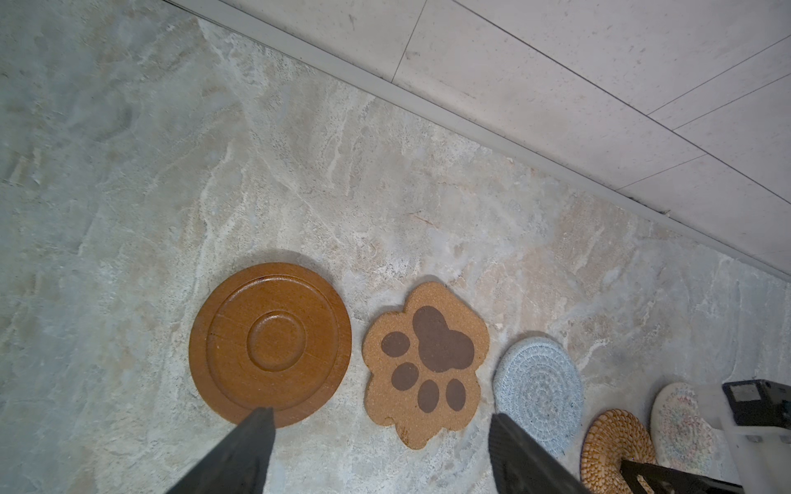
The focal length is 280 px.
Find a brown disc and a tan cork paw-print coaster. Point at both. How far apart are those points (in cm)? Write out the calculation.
Brown disc: at (270, 338), depth ≈ 20.2 cm
Tan cork paw-print coaster: at (424, 345), depth ≈ 24.0 cm
Difference across the image ≈ 11.9 cm
Depth difference = 24.0 - 20.2 = 3.8 cm
Distance = √(difference across the image² + depth difference²) = √(11.9² + 3.8²) = 12.5 cm
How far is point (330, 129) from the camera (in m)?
0.24
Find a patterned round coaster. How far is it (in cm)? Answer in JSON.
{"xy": [537, 383], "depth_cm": 27.0}
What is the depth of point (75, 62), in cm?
19.3
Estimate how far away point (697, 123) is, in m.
0.27
